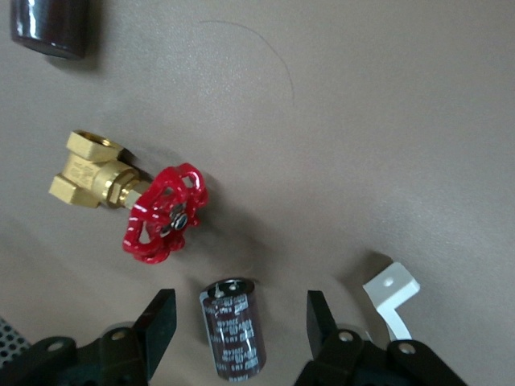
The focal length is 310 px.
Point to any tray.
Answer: I can't tell, because I don't see any tray.
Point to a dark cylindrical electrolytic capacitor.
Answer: (234, 328)
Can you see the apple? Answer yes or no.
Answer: No.
